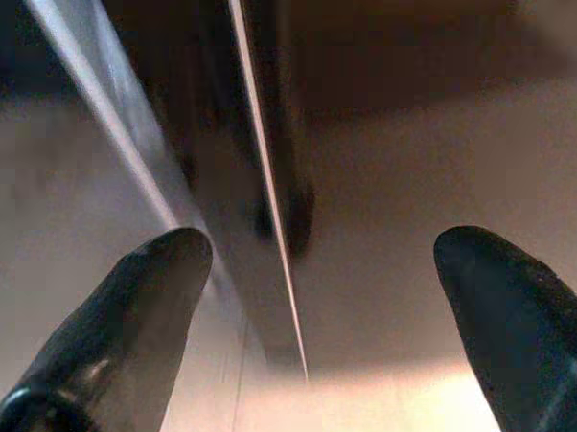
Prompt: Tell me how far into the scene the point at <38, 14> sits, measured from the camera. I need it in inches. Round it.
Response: around 12 inches

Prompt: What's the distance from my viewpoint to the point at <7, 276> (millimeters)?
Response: around 845 millimeters

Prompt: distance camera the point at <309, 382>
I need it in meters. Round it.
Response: around 0.67 meters

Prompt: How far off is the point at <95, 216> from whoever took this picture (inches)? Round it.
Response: around 35 inches

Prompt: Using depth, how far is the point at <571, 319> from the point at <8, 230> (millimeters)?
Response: around 1081 millimeters

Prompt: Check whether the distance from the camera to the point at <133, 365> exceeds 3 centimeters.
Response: yes

